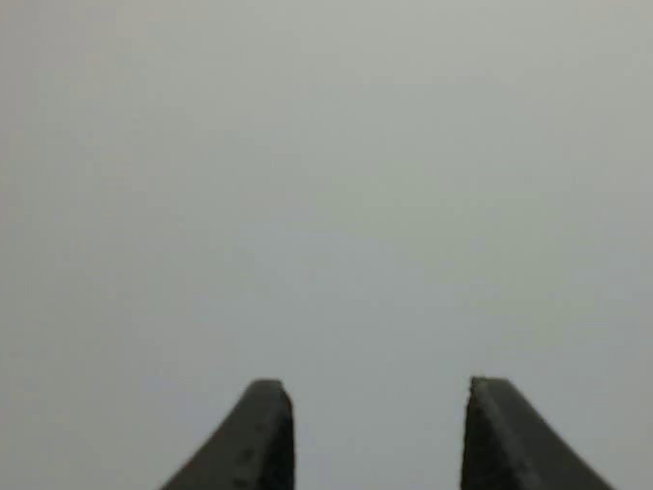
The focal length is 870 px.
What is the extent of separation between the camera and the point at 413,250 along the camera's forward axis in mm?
396

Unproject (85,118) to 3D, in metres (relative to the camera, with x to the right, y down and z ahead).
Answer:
(-0.116, -0.061, 0.423)

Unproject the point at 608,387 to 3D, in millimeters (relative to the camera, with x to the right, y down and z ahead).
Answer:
(123, 62, 378)

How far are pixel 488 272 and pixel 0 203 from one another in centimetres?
23.1

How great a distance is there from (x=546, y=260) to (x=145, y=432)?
0.640 ft

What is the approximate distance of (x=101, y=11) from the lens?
0.433 metres

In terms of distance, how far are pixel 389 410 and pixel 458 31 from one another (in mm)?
182

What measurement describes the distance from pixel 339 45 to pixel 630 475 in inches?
9.28

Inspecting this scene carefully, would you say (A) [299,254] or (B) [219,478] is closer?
(B) [219,478]

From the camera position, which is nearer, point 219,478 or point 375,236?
point 219,478

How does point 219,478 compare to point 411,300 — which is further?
point 411,300

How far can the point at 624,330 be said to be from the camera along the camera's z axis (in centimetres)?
38.2

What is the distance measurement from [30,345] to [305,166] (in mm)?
150

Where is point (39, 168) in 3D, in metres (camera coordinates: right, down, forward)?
(-0.136, -0.036, 0.421)

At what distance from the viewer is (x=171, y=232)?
1.339ft

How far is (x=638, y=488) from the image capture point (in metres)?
0.368

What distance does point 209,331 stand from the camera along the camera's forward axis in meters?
0.397

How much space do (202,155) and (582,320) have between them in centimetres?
19.1

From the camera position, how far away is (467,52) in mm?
412

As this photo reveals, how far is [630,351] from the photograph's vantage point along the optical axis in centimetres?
38.0

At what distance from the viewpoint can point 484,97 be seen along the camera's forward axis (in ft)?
1.336
